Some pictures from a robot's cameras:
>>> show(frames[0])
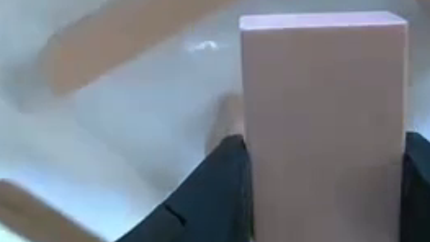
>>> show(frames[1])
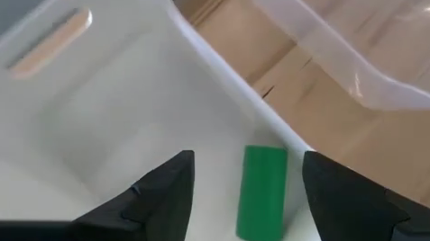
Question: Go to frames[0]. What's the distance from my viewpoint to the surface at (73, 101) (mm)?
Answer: 208 millimeters

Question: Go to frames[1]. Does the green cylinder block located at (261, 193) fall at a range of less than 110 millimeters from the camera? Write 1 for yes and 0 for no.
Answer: 0

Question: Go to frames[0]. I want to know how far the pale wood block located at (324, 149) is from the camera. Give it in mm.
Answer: 94 millimeters

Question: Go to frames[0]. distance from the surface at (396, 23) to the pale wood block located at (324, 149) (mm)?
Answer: 25 millimeters

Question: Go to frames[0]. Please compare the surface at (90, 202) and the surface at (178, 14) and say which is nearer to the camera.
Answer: the surface at (178, 14)

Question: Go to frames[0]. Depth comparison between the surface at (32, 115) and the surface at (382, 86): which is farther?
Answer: the surface at (32, 115)

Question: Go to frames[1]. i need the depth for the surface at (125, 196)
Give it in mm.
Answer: 71 millimeters

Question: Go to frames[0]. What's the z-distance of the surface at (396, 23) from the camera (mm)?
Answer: 86 millimeters

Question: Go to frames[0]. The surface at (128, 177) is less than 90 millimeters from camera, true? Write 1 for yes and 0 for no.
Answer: 0

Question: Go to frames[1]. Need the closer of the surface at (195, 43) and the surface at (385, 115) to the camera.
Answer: the surface at (195, 43)

